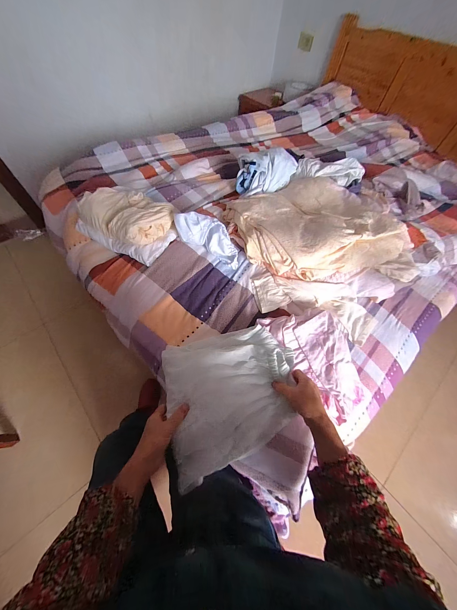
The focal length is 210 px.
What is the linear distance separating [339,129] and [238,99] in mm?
941

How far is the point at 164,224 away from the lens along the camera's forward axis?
0.69 m

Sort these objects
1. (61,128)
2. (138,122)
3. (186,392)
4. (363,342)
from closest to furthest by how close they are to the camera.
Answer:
(186,392), (363,342), (61,128), (138,122)

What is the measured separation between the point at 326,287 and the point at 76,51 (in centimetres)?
188.8

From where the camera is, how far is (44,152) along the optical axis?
1.32m

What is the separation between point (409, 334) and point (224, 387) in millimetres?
617

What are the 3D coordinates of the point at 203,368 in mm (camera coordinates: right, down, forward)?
(-56, 140, 469)

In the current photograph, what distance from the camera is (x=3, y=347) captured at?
3.544ft

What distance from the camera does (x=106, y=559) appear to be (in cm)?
25.6

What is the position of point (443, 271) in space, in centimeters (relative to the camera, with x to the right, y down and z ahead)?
(79.7, -12.4, 78.5)

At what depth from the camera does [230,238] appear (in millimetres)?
726

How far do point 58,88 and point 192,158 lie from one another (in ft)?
3.37

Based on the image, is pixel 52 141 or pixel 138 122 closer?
pixel 52 141

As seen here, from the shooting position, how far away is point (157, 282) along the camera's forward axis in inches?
24.97

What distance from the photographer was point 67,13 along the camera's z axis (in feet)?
3.64

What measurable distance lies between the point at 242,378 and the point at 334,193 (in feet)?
2.54

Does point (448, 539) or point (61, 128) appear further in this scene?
point (61, 128)

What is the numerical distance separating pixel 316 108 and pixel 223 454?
69.02 inches

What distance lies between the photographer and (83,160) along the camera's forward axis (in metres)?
0.94

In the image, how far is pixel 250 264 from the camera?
0.69 m

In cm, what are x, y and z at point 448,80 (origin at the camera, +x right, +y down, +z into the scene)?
(115.4, -117.5, 111.3)

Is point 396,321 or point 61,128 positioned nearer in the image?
point 396,321

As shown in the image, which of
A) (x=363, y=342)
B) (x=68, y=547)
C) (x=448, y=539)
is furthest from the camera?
(x=448, y=539)
